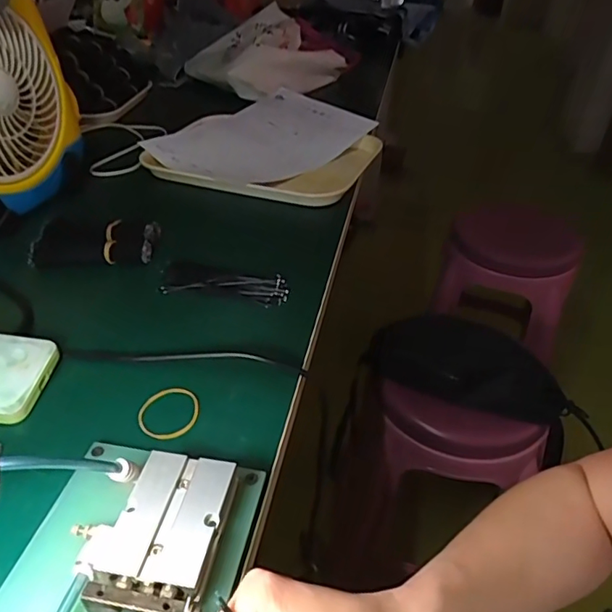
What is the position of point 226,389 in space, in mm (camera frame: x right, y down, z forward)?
(-61, 64, 403)

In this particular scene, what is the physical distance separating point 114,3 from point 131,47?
187mm

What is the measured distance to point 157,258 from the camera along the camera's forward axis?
0.540 metres

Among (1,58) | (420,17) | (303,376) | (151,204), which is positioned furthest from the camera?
(420,17)

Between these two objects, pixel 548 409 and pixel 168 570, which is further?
pixel 548 409

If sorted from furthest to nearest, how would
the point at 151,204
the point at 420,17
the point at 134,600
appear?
the point at 420,17 → the point at 151,204 → the point at 134,600

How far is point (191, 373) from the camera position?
409 millimetres

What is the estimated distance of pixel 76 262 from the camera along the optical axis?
0.530 meters

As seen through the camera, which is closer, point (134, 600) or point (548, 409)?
point (134, 600)

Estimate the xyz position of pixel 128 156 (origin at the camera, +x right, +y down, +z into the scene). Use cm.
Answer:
(-24.5, -20.6, 72.2)

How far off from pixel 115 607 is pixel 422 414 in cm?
57.8

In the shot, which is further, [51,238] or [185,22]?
[185,22]

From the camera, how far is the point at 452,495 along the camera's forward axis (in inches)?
34.12

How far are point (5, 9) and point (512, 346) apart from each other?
744 millimetres

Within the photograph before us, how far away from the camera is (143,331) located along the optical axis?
1.490ft

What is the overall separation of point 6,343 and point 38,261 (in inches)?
5.53

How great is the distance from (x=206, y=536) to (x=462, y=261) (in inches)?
39.40

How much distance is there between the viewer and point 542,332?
4.009ft

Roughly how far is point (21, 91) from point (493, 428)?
735 mm

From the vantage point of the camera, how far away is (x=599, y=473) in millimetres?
352

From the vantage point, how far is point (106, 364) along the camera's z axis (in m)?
0.424

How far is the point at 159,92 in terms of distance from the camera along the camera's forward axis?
1023 millimetres

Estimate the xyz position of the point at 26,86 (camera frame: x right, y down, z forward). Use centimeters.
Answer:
(-30.7, -24.1, 57.4)
